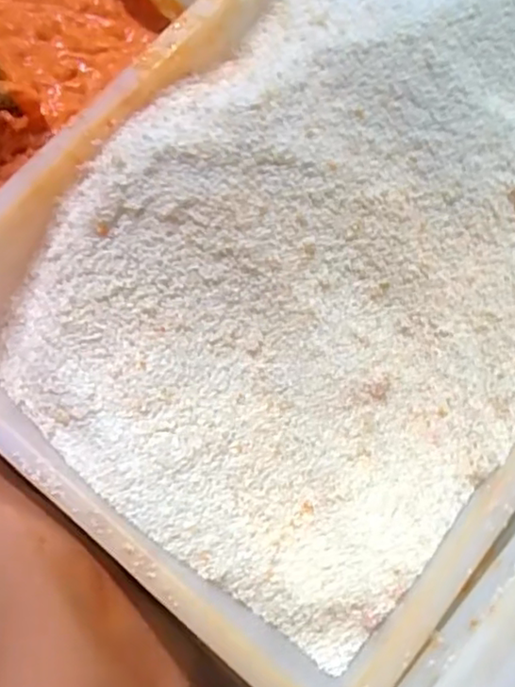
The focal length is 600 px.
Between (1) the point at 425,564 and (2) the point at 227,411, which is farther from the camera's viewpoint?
(2) the point at 227,411

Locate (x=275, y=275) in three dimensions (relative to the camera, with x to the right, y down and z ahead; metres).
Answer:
(0.018, -0.055, 0.475)

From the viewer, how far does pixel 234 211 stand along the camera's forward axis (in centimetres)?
46.4

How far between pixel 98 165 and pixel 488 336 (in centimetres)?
32.3

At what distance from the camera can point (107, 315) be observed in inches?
18.34

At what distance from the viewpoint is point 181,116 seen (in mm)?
462

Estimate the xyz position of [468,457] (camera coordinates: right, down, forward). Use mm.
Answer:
(160, 85, 432)

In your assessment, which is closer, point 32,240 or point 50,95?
point 32,240

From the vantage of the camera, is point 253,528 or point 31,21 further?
point 31,21

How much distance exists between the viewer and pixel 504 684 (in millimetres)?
269

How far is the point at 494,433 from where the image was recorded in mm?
424

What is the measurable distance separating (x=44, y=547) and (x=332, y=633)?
202 mm

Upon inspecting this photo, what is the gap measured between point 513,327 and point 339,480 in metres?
0.18

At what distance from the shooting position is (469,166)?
17.88 inches

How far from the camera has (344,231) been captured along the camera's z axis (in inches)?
18.75

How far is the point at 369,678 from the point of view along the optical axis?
36.5cm

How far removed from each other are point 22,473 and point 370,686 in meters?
0.26

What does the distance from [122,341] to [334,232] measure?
184mm

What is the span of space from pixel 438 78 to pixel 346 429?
0.932ft

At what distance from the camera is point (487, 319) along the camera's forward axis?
448 millimetres

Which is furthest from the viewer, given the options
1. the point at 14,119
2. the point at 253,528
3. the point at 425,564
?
the point at 14,119

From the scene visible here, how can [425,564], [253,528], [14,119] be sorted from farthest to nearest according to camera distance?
[14,119], [253,528], [425,564]

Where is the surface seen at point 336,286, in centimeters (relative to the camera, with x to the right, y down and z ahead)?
(6.8, -4.7, 48.4)
